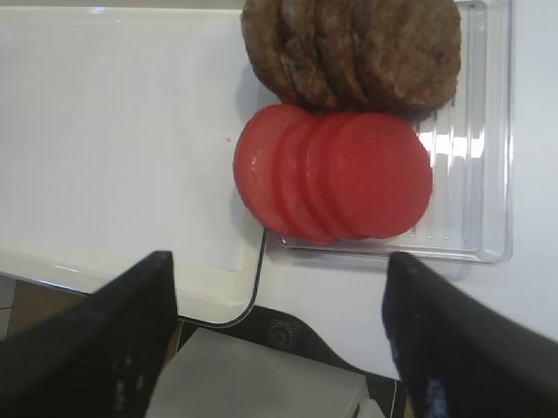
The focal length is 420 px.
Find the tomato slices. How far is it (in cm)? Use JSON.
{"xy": [336, 174], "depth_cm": 24.9}
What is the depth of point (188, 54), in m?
0.353
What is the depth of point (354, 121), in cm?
25.9
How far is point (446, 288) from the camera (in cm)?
9.5
